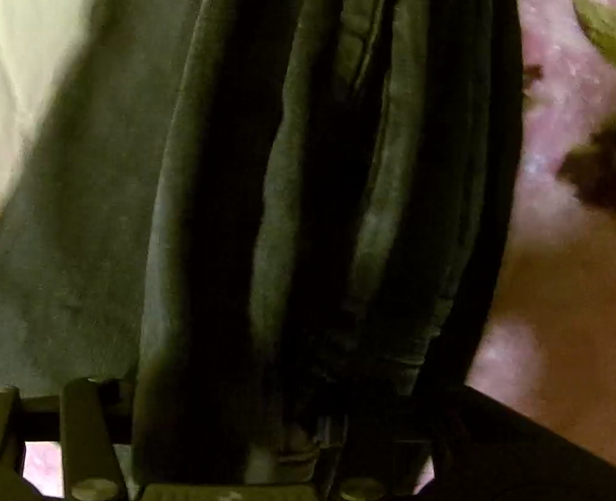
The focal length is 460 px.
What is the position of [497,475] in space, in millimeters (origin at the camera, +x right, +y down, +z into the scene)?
(32, 35, 63)

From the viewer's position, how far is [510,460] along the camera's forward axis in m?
0.066

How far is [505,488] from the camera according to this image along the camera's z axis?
0.059 metres

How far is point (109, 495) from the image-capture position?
0.057 meters

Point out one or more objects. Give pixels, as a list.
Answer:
- dark garment (335, 152)
- pink blanket (605, 300)

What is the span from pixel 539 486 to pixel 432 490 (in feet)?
0.059

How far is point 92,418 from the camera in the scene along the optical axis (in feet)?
0.266

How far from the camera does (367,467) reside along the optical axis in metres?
0.069

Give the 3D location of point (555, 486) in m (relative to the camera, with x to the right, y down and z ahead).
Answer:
(0.041, 0.036, 0.059)

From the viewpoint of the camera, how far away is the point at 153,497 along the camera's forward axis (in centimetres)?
5.8

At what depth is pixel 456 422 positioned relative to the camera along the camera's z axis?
0.083 m

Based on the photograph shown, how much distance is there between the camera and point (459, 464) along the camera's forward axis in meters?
0.067
